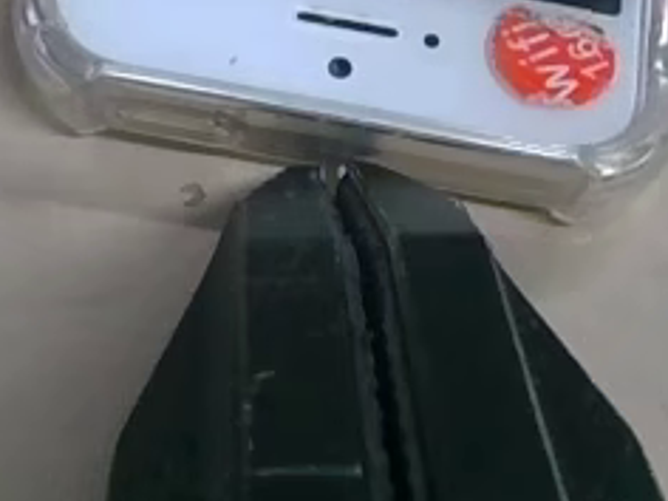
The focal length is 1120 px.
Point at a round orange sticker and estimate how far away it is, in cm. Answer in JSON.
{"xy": [553, 58], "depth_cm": 10.4}
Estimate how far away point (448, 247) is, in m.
0.085
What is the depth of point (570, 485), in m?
0.061
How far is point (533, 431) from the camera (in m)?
0.064
